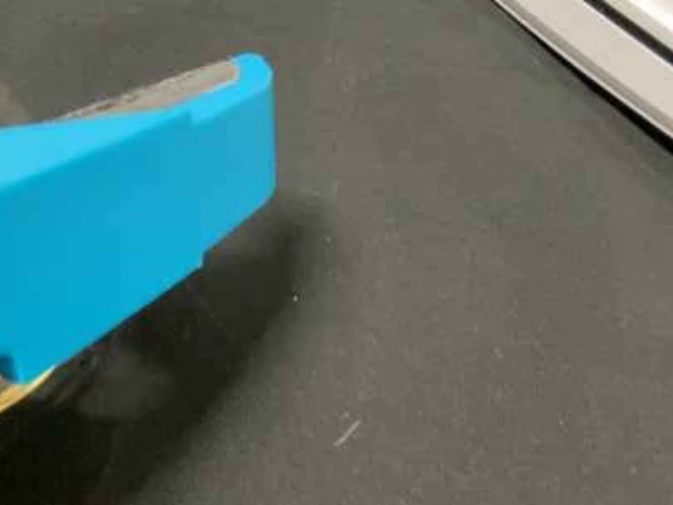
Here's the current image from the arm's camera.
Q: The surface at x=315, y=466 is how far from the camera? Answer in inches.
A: Looks like 7.0 in.
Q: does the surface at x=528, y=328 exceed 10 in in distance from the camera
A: No
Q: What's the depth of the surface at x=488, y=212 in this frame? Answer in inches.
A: Close to 9.4 in.
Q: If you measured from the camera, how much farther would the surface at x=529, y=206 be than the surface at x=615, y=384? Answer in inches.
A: Roughly 1.3 in.
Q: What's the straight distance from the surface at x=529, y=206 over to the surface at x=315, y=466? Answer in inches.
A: approx 4.7 in
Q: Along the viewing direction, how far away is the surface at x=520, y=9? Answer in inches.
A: About 11.8 in from the camera.
